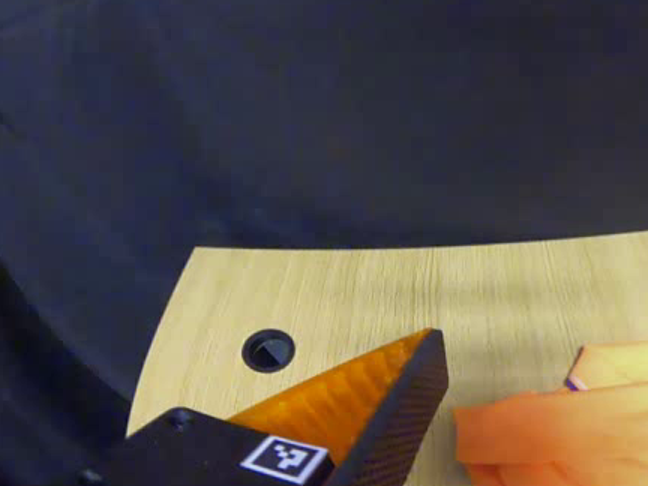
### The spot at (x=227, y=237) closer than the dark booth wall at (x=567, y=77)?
No

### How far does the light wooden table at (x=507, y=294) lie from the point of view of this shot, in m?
That's 0.426 meters.

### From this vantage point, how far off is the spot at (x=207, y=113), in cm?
Depth: 38.9 centimeters.

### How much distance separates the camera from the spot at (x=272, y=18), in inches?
12.1 inches from the camera.

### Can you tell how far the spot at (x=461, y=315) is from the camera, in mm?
It's 429 millimeters away.

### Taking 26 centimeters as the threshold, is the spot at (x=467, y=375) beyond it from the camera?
Yes

